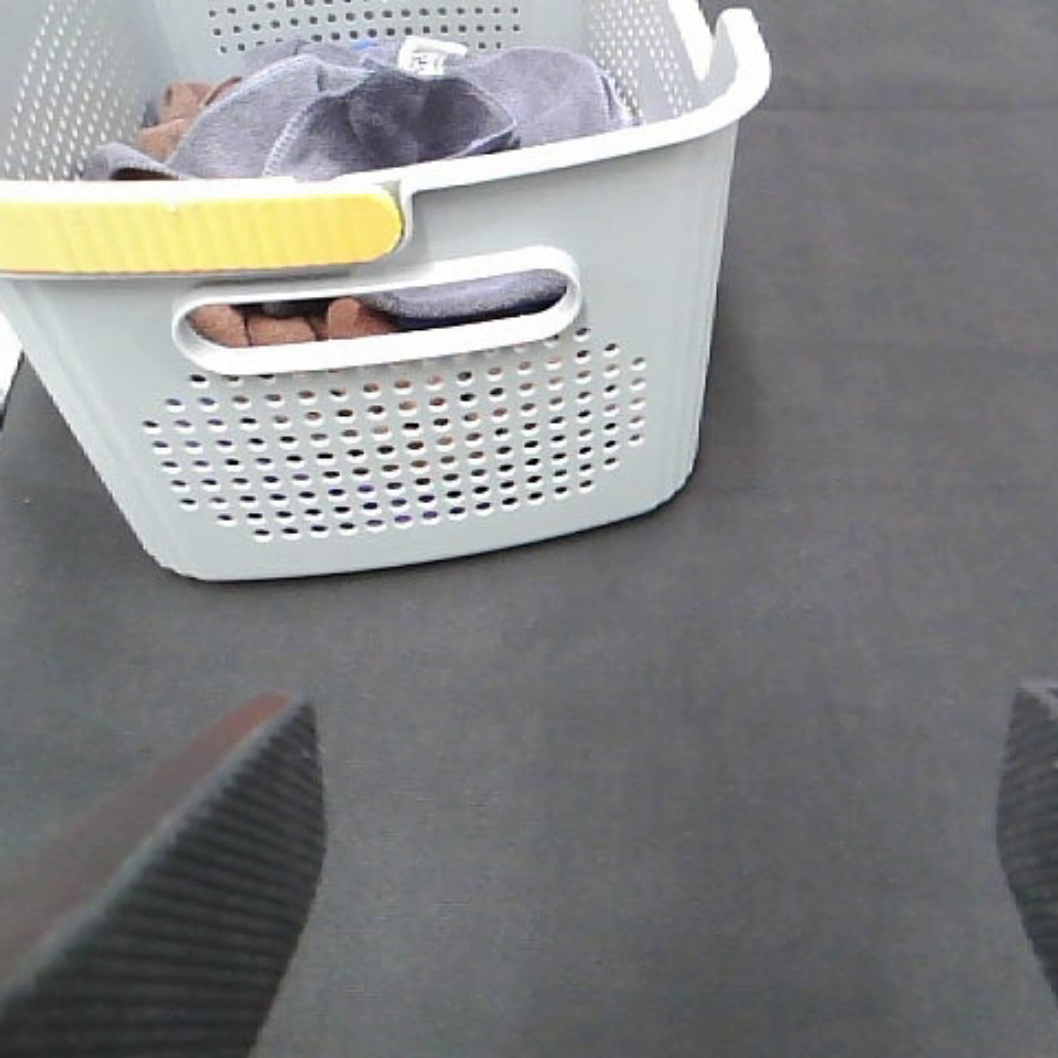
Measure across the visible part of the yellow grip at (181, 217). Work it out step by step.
Real size: about 2.5 cm
Endpoints: (181, 182), (181, 273)
Size in the image = 273 - 182 = 91 px
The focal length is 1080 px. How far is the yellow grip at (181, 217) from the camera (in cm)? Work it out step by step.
Depth = focal length * real size / size in the image = 1080 * 2.5 / 91 = 29.7 cm
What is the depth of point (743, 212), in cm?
61.6
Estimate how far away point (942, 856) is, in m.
0.373
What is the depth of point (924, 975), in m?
0.348
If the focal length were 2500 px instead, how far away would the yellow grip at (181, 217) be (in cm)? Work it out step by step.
Depth = focal length * real size / size in the image = 2500 * 2.5 / 91 = 68.7 cm
